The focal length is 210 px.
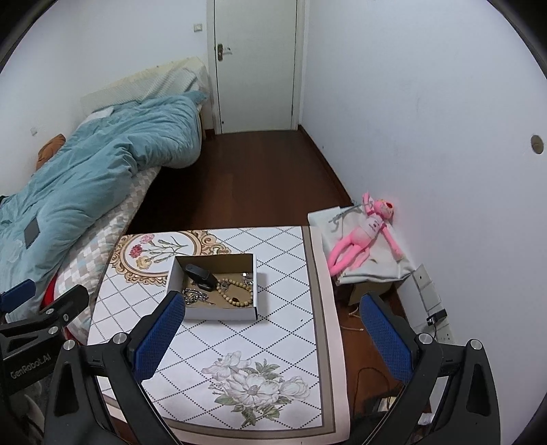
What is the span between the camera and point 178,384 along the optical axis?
29.7 cm

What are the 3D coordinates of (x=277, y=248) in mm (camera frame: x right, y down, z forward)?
(12, 38, 529)

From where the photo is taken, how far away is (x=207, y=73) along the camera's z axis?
1525 millimetres

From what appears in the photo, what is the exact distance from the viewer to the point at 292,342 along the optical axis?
373mm

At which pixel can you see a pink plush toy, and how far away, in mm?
(362, 236), 832 mm

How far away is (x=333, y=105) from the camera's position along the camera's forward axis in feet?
4.096

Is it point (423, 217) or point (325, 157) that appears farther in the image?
point (325, 157)

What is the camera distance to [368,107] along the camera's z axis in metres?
0.846

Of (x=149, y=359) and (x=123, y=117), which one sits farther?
(x=123, y=117)

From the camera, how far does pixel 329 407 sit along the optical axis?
0.914 ft

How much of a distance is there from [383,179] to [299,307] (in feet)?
2.478

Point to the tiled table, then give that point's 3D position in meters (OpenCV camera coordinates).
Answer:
[280,329], at (0.017, 0.191, 0.392)

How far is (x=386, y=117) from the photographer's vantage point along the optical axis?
2.406 feet

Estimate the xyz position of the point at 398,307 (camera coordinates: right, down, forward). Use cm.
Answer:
(56.5, 33.3, 78.5)

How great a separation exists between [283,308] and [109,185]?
25.66 inches

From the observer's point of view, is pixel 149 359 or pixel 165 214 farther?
pixel 165 214

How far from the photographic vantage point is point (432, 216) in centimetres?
57.6

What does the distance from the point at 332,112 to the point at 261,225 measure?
0.957m

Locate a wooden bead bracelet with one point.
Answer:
(238, 291)

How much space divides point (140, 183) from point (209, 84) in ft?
5.084

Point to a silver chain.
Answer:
(197, 295)

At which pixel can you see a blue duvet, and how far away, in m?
[96,164], 0.517 m

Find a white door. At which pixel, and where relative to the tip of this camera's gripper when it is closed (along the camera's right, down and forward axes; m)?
[255,65], offset (-0.168, -1.675, 1.458)
